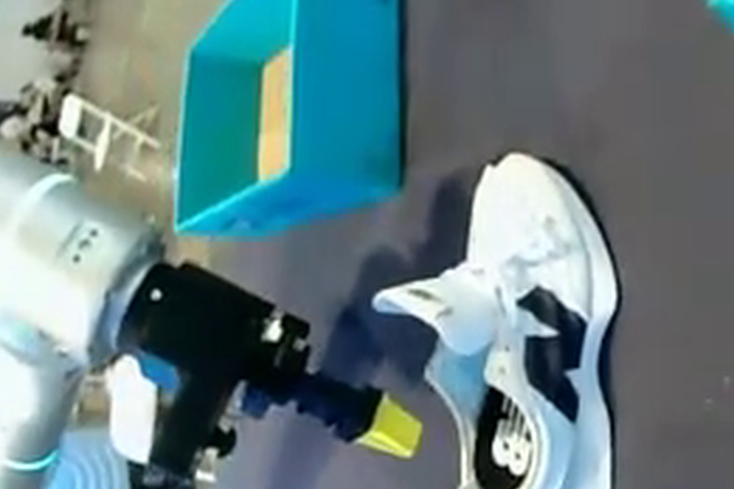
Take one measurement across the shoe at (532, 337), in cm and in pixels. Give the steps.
Real size: about 15.5 cm
Endpoints: (424, 380), (616, 305)
Apparent size = sqrt((616 - 424)^2 + (380 - 305)^2) = 206 px
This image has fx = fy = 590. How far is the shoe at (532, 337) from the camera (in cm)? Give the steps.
Depth = focal length * real size / apparent size = 590 * 15.5 / 206 = 44.4 cm
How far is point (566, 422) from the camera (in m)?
0.408
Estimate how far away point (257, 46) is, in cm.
82.3
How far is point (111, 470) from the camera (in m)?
3.119
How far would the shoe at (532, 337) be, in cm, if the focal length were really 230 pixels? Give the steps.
Depth = focal length * real size / apparent size = 230 * 15.5 / 206 = 17.3 cm
